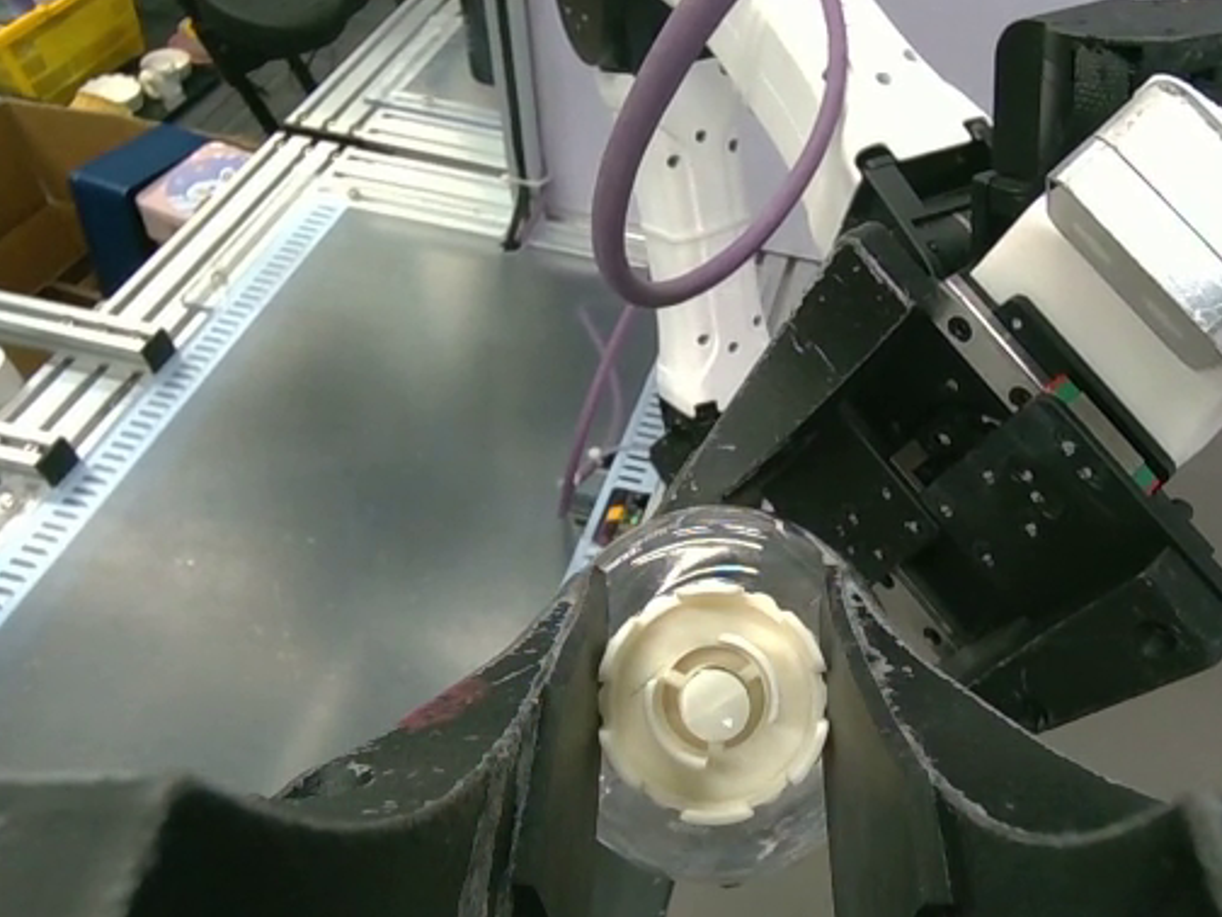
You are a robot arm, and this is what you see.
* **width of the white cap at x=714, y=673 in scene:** 3.1 centimetres.
